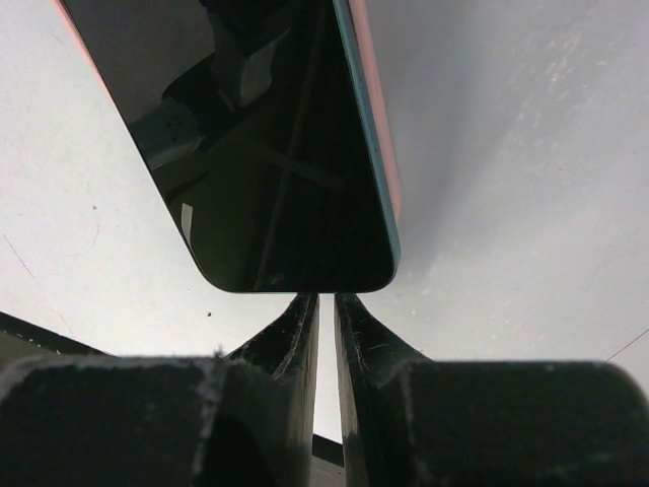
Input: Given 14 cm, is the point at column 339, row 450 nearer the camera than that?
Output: nope
